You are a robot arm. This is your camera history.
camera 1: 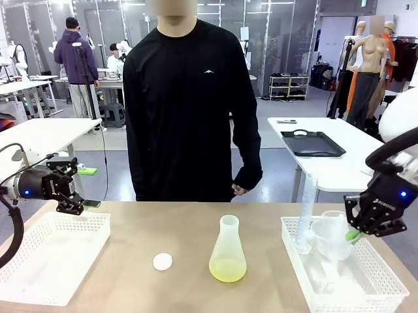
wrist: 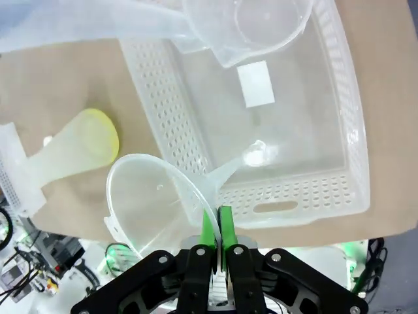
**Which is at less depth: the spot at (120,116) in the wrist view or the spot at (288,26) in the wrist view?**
the spot at (288,26) in the wrist view

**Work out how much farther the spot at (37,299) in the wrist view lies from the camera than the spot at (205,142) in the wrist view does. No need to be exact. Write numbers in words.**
twenty-four centimetres

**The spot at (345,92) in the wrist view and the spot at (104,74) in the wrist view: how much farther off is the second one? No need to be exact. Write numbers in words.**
fourteen centimetres

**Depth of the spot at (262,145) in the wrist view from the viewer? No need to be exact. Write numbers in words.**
thirty centimetres

